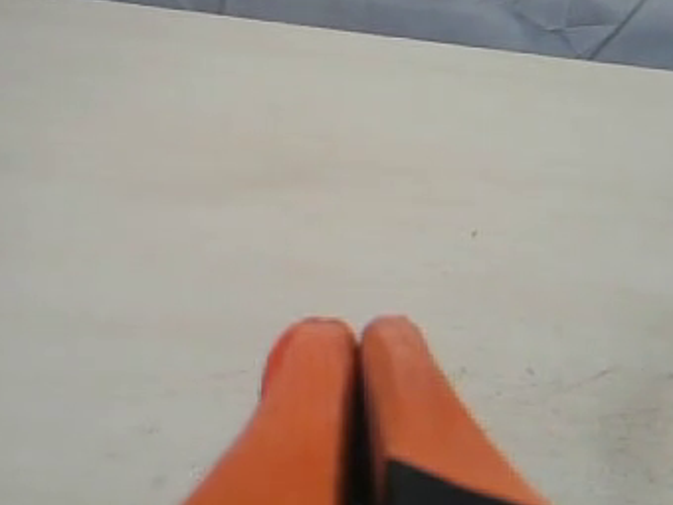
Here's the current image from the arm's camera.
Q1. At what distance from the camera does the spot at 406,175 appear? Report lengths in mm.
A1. approx. 528 millimetres

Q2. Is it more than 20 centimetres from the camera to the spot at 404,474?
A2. no

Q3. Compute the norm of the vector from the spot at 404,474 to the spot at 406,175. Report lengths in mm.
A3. approx. 448 millimetres

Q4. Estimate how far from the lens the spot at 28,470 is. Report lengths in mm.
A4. approx. 349 millimetres

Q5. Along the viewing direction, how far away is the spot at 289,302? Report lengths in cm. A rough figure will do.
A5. approx. 43 centimetres

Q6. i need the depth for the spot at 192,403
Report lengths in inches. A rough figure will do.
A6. approx. 15 inches

